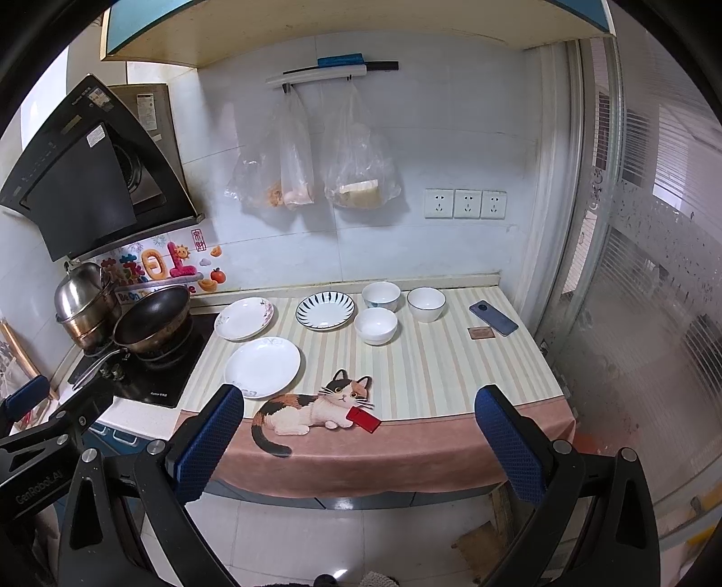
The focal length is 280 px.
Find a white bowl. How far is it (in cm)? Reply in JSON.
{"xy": [374, 324], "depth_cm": 79.7}
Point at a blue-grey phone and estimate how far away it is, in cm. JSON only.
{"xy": [482, 308], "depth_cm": 83.2}
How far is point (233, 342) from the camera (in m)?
0.800
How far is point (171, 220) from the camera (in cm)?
67.7
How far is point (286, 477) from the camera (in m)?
0.553
